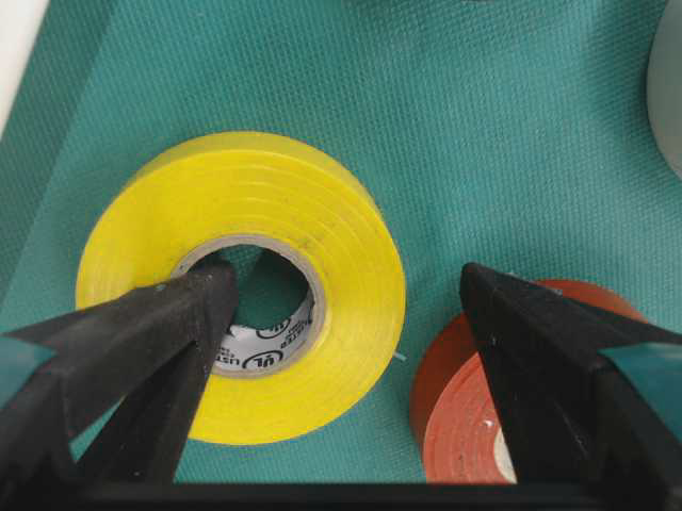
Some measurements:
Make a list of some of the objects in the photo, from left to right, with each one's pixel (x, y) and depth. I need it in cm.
- yellow tape roll: [203, 195], 14.5 cm
- red tape roll: [455, 424], 17.4 cm

